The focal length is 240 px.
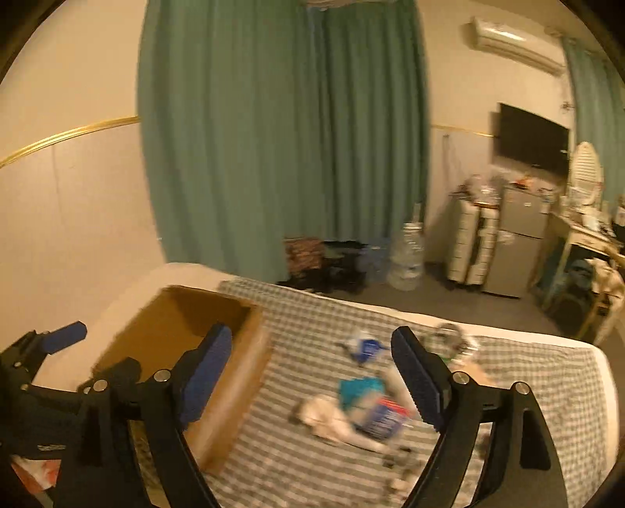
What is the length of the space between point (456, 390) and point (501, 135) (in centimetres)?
204.9

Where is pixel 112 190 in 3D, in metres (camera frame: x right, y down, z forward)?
(-0.631, -0.222, 0.532)

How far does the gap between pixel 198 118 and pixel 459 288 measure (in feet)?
6.41

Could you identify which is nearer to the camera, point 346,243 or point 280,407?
point 280,407

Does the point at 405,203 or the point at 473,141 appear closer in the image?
the point at 473,141

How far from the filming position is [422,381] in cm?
7.6

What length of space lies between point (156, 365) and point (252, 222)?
100.1cm

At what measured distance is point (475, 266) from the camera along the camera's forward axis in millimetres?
1417

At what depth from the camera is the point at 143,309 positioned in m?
0.38

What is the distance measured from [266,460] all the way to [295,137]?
178.1 centimetres

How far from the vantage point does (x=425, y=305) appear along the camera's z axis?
1454 millimetres

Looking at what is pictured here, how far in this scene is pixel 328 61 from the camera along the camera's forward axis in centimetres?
157.2

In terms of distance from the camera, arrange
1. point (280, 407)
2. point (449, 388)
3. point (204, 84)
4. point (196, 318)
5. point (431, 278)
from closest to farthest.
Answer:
point (449, 388) → point (280, 407) → point (196, 318) → point (204, 84) → point (431, 278)

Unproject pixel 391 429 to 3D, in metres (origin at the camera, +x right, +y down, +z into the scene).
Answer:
(0.117, 0.249, 0.277)

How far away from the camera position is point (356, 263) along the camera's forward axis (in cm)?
176.9

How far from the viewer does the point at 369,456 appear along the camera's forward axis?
0.26 meters

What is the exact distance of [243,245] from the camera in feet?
4.11

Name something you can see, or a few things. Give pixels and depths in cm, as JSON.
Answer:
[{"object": "small white-and-blue packet", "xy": [365, 348], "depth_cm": 43.5}, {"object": "teal packet", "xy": [361, 389], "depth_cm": 36.6}]
